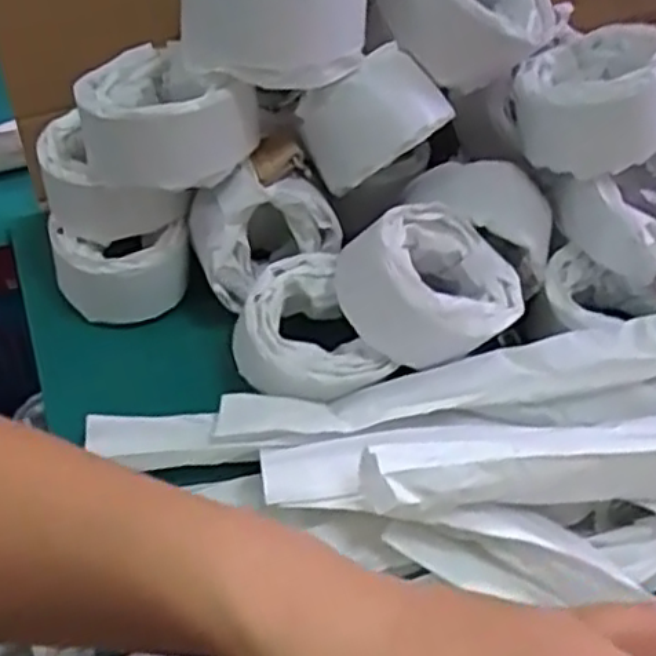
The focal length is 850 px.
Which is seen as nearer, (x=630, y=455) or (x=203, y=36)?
(x=630, y=455)

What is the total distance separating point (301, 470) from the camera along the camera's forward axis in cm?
42.4

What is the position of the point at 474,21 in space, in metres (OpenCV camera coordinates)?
(0.084, -0.175, 0.478)

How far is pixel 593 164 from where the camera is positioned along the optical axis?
0.499 meters

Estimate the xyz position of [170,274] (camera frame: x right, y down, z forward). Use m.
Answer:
(-0.099, -0.033, 0.524)

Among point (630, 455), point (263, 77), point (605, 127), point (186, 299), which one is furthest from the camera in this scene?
point (186, 299)

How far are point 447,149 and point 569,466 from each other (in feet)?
0.892

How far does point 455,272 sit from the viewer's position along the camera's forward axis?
1.660 feet

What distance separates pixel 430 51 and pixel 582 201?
129 mm

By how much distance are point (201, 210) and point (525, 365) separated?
0.680ft

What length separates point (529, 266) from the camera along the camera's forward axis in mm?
519

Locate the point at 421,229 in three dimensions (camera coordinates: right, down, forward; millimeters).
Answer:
(52, -55, 473)

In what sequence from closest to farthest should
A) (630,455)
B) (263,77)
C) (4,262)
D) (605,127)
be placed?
1. (630,455)
2. (263,77)
3. (605,127)
4. (4,262)

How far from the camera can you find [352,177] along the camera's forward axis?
485 mm

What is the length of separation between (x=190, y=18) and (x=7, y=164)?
286 millimetres

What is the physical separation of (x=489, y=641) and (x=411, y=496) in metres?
0.153

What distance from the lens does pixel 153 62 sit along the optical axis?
0.485 metres

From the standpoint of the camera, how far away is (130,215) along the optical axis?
0.491 metres

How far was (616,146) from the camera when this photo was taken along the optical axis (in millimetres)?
487

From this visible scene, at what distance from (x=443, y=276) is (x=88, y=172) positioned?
218mm

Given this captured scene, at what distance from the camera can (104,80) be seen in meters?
0.474
